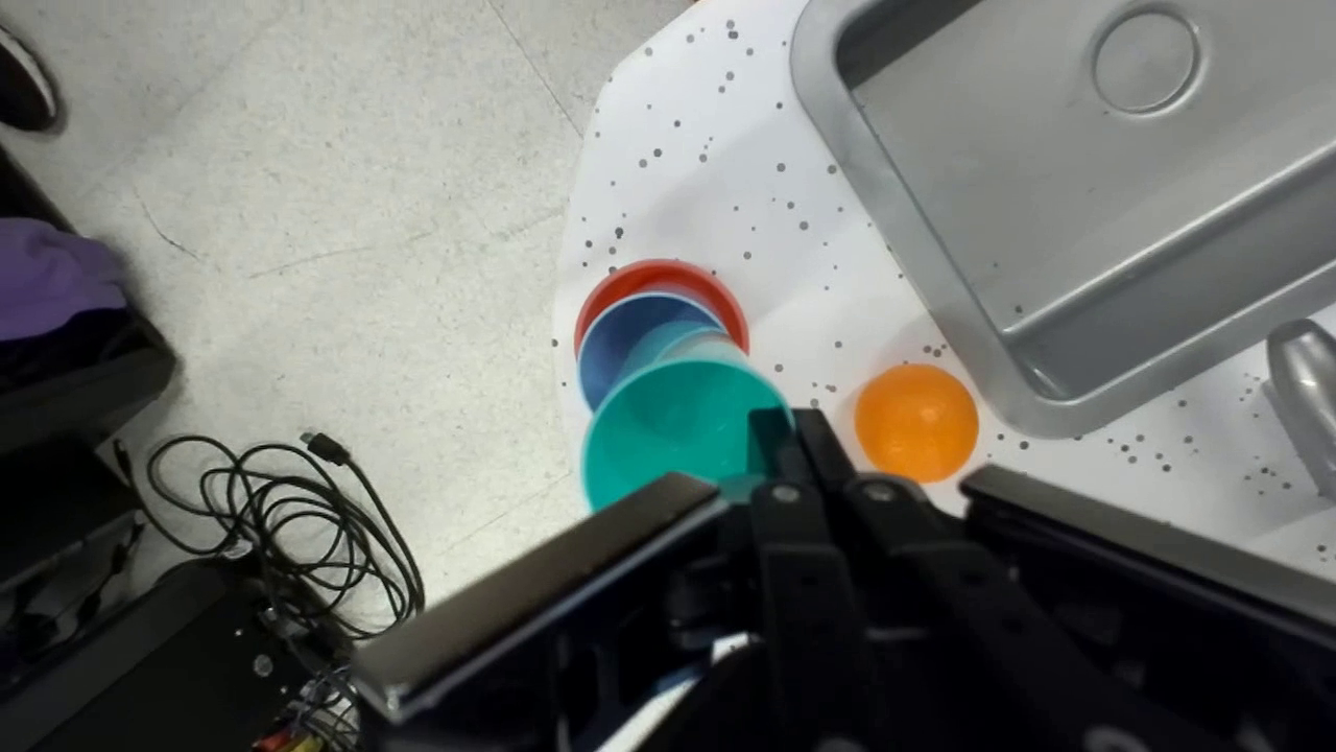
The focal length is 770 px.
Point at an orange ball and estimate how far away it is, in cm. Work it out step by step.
Pixel: (917, 423)
Opposite edges: (855, 401), (976, 440)
Size in the image = √((976 - 855)² + (440 - 401)²) = 127 px
Real size ≈ 4.2 cm
Depth = focal length × real size / size in the image = 770 × 4.2 / 127 = 25.5 cm
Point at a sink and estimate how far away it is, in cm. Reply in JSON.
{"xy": [1002, 210], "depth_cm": 32.6}
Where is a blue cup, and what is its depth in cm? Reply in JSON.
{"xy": [616, 345], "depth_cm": 23.4}
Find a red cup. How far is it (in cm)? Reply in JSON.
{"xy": [658, 274], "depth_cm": 25.2}
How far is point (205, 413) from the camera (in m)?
0.967
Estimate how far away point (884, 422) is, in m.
0.264
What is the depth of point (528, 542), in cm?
96.5
